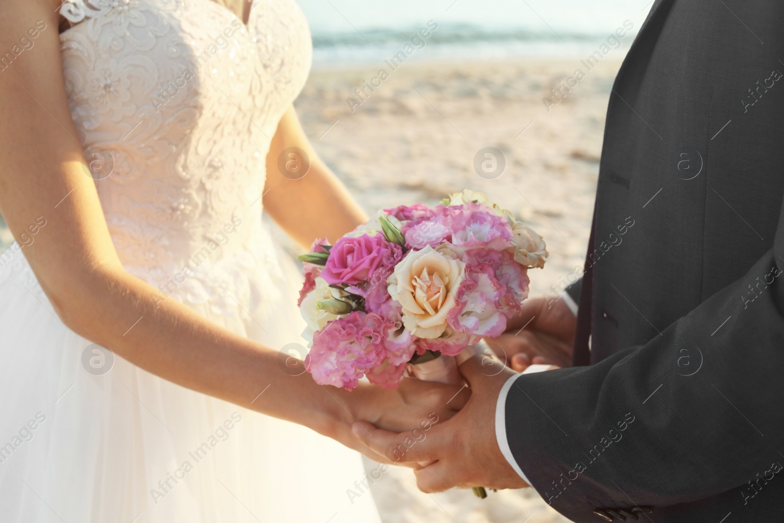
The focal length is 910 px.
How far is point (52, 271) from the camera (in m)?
0.813
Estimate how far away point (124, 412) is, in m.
0.881
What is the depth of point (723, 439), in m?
0.674
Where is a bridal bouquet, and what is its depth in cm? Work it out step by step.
Pixel: (414, 291)
Opposite edges: (306, 359), (531, 230)
Size in the image = √((531 - 306)² + (359 - 230)²) = 259 px
True size ≈ 21.4 cm
Depth = focal length × true size / size in the image = 910 × 21.4 / 259 = 75.2 cm
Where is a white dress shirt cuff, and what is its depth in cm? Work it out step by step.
Pixel: (503, 419)
Opposite edges: (506, 460), (516, 374)
Size in the image = √((516 - 506)² + (460 - 374)²) = 87 px
True size ≈ 7.3 cm
Depth = focal length × true size / size in the image = 910 × 7.3 / 87 = 76.4 cm
